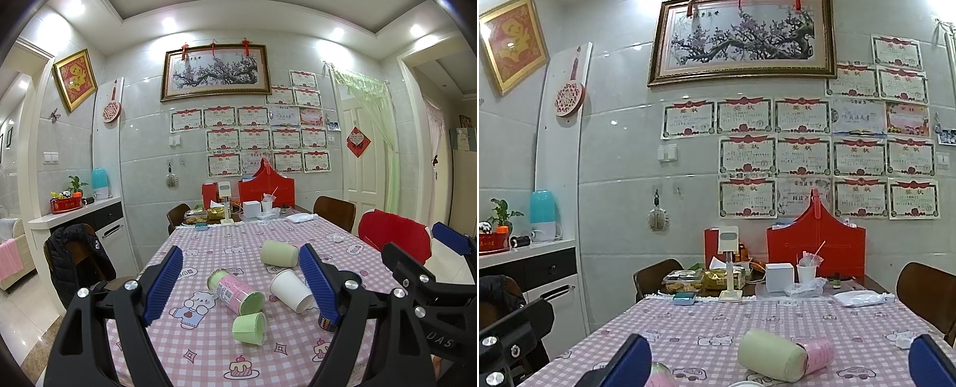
(1) how much further is pixel (x=737, y=109) than the pale cup near (x=771, y=362) from the cam
Solution: 1.10 metres
(2) Which of these is closer to the viewer: pixel (x=778, y=33) or the table near (x=885, y=364)?
Solution: The table near (x=885, y=364)
(3) how far away is pixel (x=930, y=5) from the camera in this shot
Solution: 1.37 metres
(4) what is distance of pixel (x=743, y=230) to the camera
Solution: 1.51 metres
